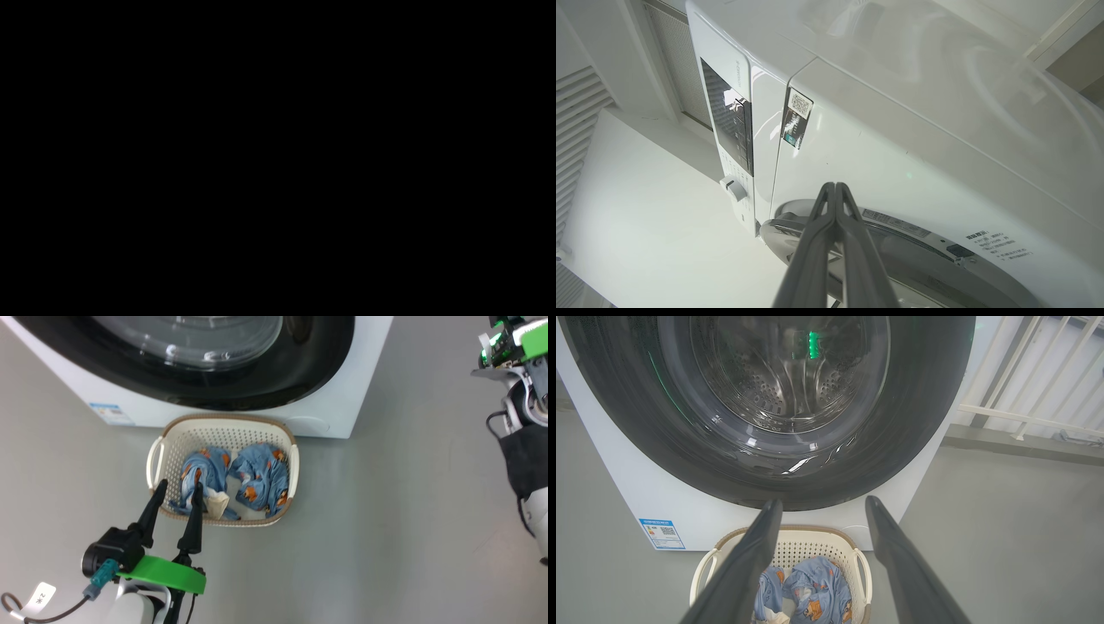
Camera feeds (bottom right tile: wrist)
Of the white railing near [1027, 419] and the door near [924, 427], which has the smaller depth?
The door
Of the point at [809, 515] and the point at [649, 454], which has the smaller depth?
The point at [649, 454]
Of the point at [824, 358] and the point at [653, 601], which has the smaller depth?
The point at [824, 358]
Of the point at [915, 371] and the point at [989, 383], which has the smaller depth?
The point at [915, 371]
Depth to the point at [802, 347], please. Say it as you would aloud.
Twelve inches
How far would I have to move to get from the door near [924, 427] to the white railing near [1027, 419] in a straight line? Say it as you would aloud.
Fifty inches
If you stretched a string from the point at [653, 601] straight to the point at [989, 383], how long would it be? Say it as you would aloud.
Sixty inches
